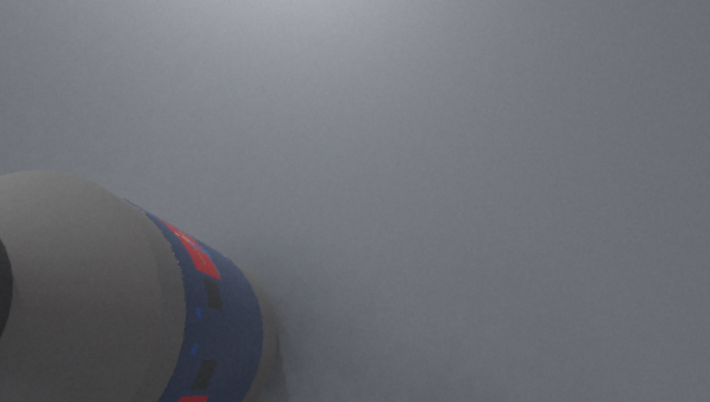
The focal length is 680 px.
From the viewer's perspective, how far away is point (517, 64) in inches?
8.25

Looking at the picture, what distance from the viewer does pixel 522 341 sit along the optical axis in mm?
188

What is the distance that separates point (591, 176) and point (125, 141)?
14.7cm

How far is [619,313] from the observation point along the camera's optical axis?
0.19m

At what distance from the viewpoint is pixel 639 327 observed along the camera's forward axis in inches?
7.28

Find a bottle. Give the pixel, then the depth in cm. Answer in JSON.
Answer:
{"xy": [11, 321], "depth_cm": 10.0}

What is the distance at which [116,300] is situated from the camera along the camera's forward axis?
114 millimetres

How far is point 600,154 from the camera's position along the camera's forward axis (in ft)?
0.65

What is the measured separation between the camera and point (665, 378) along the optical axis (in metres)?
0.18

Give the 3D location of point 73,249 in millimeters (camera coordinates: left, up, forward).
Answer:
(47, -8, 112)

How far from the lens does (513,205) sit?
0.20m

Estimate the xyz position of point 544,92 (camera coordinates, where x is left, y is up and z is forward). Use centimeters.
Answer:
(-5.7, 3.3, 20.6)
